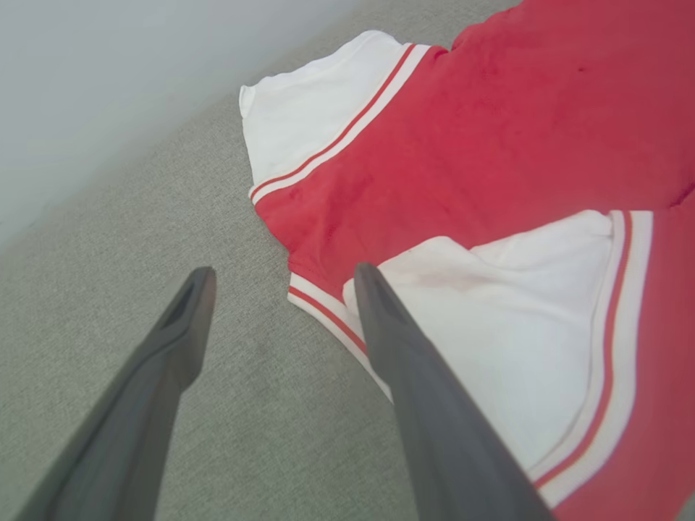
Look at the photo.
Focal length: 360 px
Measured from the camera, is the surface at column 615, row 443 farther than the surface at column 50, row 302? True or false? False
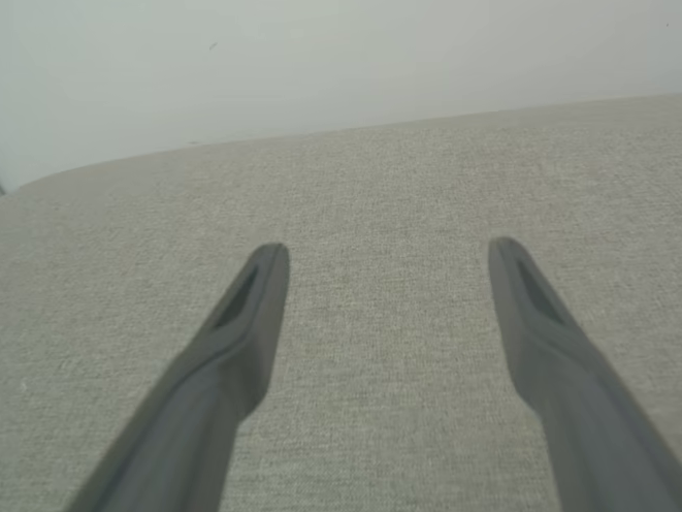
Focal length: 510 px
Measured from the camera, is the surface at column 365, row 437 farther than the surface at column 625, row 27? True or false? False
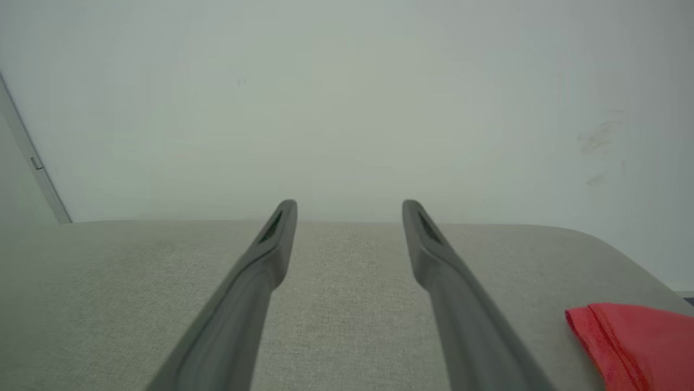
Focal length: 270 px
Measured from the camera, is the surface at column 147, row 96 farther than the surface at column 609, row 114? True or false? True
